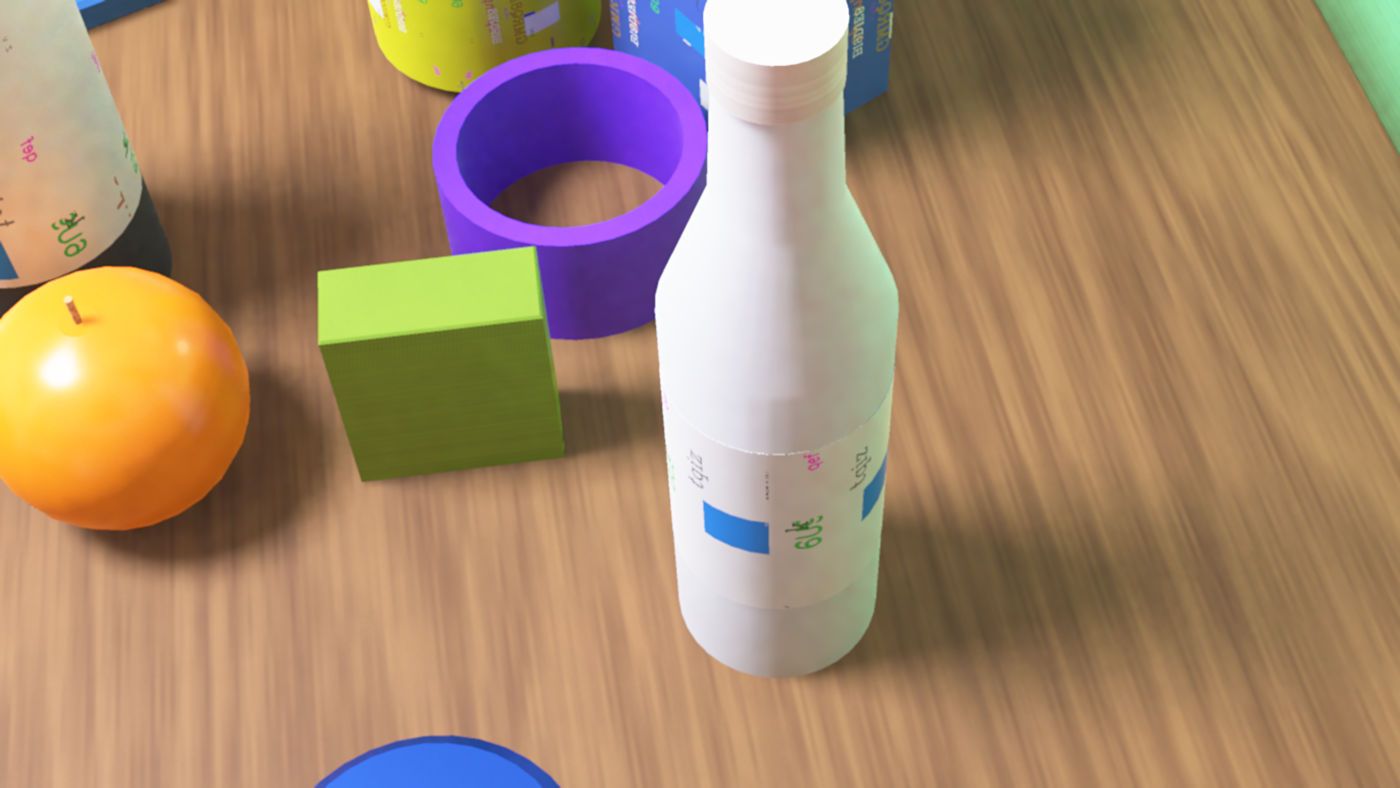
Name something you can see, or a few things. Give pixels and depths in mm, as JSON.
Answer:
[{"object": "bottle", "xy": [777, 355], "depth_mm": 443}]

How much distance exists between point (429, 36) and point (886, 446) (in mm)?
275

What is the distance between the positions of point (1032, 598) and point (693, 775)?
117 mm

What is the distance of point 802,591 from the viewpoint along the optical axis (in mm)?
521

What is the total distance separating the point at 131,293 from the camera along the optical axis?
1.846ft

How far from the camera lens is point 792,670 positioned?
0.556m

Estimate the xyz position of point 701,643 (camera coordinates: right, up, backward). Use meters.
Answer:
(0.000, -0.075, -0.565)

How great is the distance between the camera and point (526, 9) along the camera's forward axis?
67.8 cm

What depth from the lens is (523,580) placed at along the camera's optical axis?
0.583m

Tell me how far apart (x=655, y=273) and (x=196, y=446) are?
0.522 feet

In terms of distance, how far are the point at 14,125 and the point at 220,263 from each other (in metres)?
0.115

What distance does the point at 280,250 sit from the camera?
668 mm

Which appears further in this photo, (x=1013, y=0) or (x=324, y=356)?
(x=1013, y=0)

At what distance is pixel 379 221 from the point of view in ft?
2.213

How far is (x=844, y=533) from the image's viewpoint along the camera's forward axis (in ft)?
1.662

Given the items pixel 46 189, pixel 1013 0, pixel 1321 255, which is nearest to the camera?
pixel 46 189

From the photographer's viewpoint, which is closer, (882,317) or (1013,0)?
(882,317)

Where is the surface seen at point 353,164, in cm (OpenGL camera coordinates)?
(-12.7, 8.4, -69.2)
